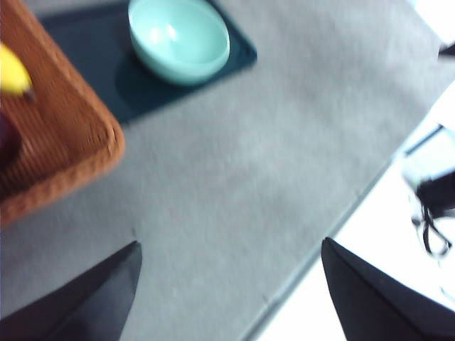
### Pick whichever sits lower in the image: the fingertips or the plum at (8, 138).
The fingertips are lower in the image.

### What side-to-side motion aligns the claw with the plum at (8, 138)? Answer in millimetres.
The horizontal offset in the image from the tool tip to the plum at (8, 138) is 177 millimetres left.

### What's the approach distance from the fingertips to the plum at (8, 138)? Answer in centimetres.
Counting only the direction the gripper points, the plum at (8, 138) is ahead of the jaw tips by 14.1 centimetres.

